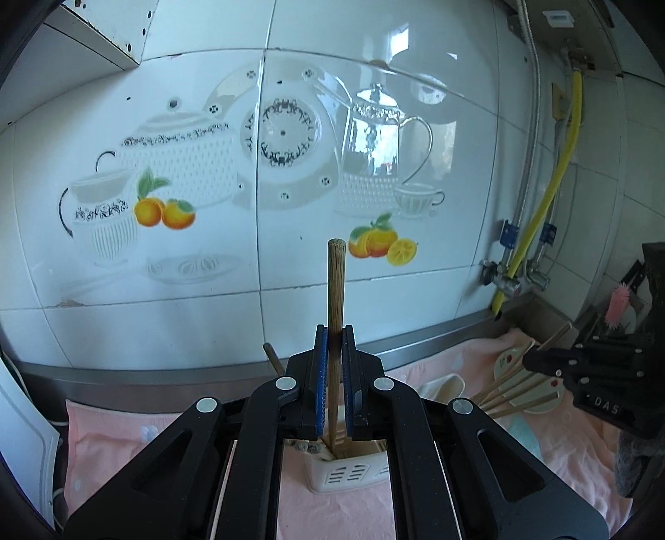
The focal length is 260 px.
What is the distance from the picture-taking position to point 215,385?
278mm

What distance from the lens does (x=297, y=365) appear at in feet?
0.310

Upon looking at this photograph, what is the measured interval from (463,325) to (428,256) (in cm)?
18.1

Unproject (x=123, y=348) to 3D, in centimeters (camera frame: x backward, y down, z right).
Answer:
(-23.2, 10.2, -27.2)

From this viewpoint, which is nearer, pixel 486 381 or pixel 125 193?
pixel 125 193

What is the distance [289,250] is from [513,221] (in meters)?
0.348

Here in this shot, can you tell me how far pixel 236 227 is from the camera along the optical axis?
0.762 ft

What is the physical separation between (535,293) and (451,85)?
56.6 centimetres

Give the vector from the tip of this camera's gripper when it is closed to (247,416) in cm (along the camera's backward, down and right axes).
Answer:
(7.0, 0.7, -2.5)

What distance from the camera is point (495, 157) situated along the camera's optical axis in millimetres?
307

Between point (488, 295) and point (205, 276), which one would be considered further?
point (488, 295)

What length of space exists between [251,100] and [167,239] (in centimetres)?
15.2

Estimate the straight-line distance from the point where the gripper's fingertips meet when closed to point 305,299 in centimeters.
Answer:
17.0

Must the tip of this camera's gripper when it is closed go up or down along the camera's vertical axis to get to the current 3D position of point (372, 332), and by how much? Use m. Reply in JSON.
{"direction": "down", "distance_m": 0.058}

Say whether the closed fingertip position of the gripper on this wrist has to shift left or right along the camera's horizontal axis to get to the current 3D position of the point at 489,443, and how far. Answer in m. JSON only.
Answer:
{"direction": "right", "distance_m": 0.043}

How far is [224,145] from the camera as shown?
7.66 inches

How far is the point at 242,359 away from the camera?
30.4cm

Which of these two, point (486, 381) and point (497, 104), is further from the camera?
point (486, 381)

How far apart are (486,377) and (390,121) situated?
1.599 feet

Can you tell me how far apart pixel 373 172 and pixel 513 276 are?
1.389 feet

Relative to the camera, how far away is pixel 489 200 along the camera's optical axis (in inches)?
13.29

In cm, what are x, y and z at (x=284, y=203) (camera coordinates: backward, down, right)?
(-24.0, -6.3, -4.9)

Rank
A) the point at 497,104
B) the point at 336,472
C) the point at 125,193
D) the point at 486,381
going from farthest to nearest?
the point at 486,381 > the point at 497,104 > the point at 336,472 > the point at 125,193

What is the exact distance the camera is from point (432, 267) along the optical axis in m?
0.350

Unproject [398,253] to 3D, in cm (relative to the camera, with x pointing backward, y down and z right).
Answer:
(-31.6, -1.9, 8.0)

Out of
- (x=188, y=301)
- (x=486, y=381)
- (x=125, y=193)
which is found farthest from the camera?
(x=486, y=381)

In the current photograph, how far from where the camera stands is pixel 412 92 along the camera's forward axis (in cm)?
22.8
